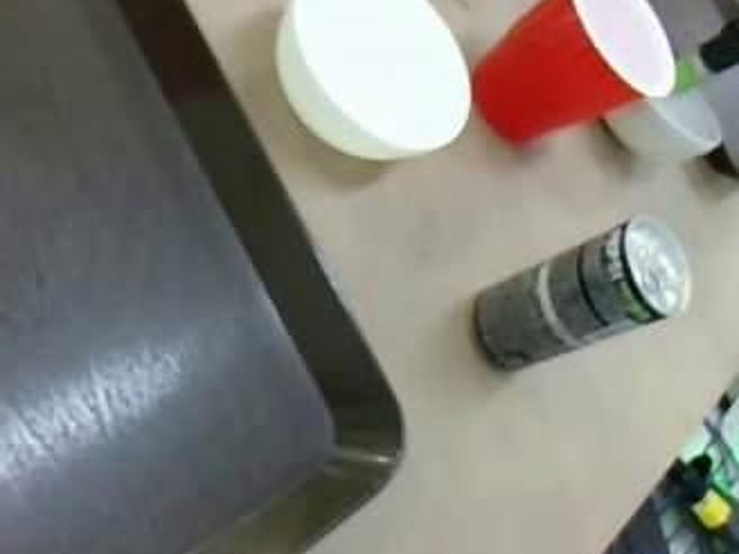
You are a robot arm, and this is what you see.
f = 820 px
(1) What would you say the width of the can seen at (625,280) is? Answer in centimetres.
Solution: 4.8
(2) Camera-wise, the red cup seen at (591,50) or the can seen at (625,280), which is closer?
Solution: can
